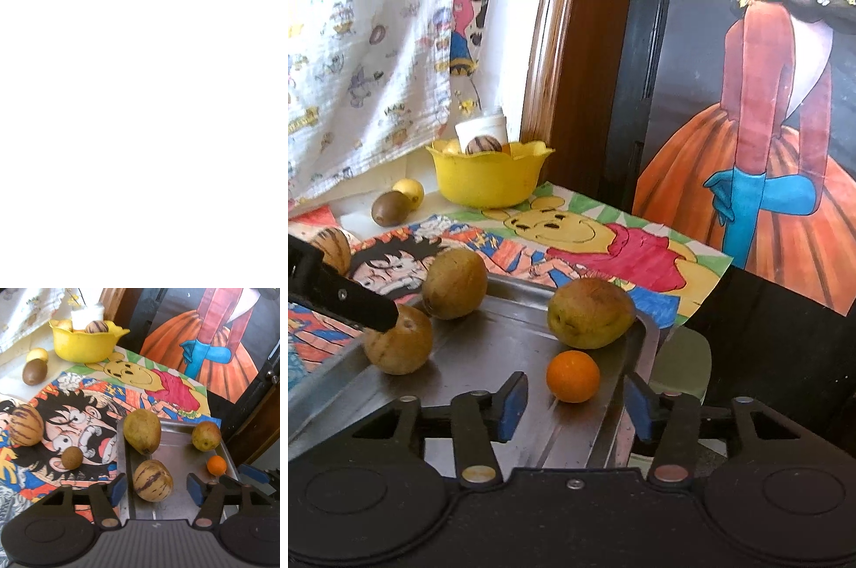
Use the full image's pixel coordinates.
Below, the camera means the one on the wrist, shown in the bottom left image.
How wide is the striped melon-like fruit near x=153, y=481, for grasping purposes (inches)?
1.7 in.
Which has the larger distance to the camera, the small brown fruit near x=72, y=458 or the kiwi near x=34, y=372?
The kiwi.
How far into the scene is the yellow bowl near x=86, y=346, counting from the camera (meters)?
0.291 m.
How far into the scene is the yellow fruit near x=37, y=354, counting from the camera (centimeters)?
24.0 cm.
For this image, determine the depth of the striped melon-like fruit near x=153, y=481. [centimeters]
16.4 cm.
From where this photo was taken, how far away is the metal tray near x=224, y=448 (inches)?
11.5 in.
